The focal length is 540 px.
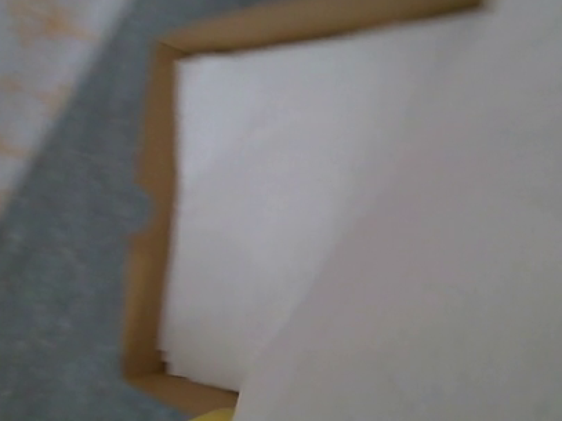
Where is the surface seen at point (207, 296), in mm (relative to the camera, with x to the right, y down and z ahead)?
(-45, 53, 331)

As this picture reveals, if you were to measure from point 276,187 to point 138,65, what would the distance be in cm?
18.8

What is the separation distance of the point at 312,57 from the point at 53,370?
0.35 meters

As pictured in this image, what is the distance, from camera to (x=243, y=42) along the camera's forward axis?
311 millimetres

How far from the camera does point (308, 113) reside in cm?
29.6

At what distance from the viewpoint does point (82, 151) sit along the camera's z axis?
1.497 feet

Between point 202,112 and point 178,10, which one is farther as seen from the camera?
point 178,10

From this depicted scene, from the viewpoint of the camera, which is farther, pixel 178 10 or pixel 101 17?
pixel 101 17

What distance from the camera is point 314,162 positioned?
293mm

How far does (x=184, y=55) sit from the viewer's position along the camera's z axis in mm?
334

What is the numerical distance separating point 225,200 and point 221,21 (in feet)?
0.34

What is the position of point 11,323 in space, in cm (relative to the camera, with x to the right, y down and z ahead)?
(-26.0, 10.9, 50.1)

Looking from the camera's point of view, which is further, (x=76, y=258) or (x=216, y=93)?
(x=76, y=258)

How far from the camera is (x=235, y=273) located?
0.32m

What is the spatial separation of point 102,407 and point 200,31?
0.30 meters

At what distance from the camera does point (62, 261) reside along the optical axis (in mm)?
460

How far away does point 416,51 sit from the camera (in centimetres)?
25.8

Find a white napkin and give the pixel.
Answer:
[466,294]
